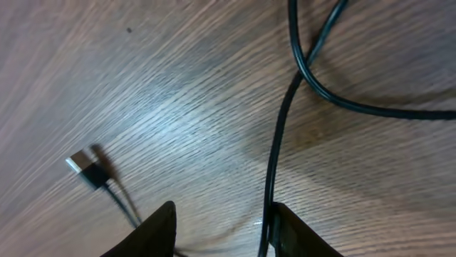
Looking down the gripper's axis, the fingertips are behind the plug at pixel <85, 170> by 6.5 cm.
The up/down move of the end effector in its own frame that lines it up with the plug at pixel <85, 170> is 2.5 cm down.
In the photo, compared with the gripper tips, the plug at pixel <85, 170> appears higher.
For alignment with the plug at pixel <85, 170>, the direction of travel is left.
